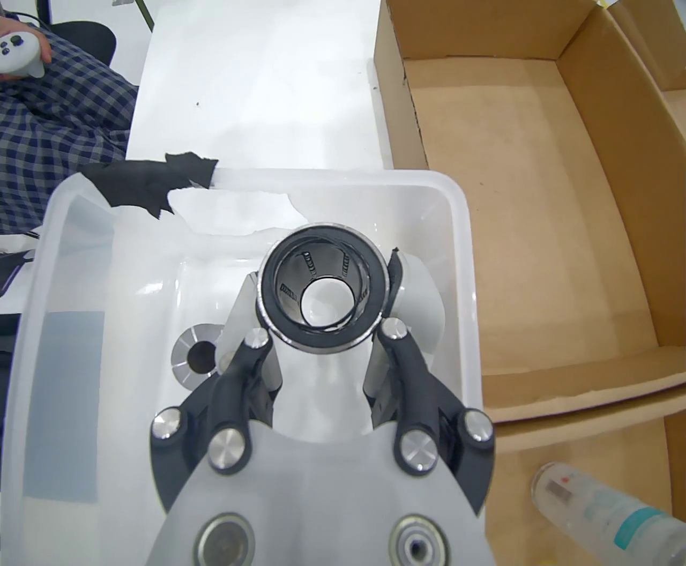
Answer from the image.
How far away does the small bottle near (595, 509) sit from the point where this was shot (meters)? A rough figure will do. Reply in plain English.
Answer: In camera coordinates, the small bottle near (595, 509) has a depth of 0.12 meters.
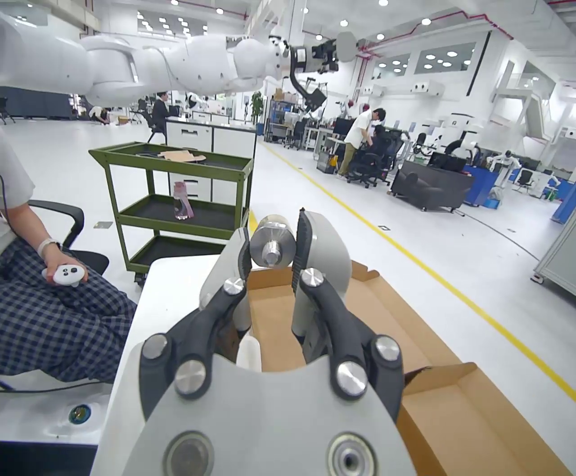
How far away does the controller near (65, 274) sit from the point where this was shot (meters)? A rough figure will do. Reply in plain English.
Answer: In camera coordinates, the controller near (65, 274) has a depth of 0.51 meters.
